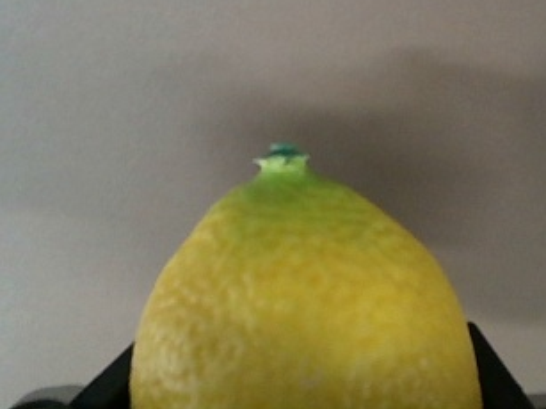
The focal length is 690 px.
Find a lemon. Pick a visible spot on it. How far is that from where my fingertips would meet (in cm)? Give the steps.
Where the fingertips would meet: at (318, 364), depth ≈ 16.4 cm
Lemon: at (306, 376), depth ≈ 9.9 cm
Forward = object depth − fingertip depth = 9.9 − 16.4 = -6.5 cm
Right of the fingertips ≈ 0.2 cm
Down from the fingertips ≈ -2.3 cm
Total distance = √(forward² + right² + down²) = √((-6.5)² + 0.2² + (-2.3)²) = 6.9 cm
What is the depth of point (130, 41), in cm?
16.6
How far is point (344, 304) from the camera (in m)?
0.106
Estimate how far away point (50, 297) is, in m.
0.228
